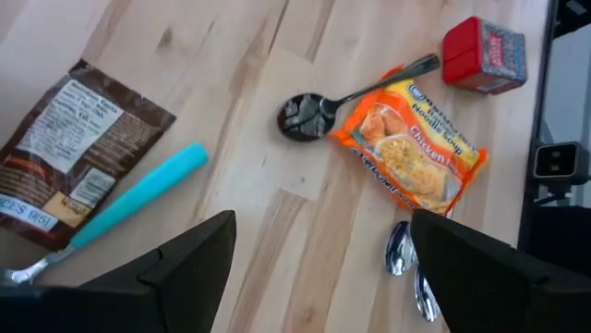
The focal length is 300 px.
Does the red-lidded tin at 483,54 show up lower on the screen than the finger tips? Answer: No.
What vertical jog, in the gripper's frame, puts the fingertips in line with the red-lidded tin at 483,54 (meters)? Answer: 0.063 meters up.
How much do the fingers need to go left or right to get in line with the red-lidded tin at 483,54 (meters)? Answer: 0.187 meters to the right.
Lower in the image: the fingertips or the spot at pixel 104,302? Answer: The spot at pixel 104,302.
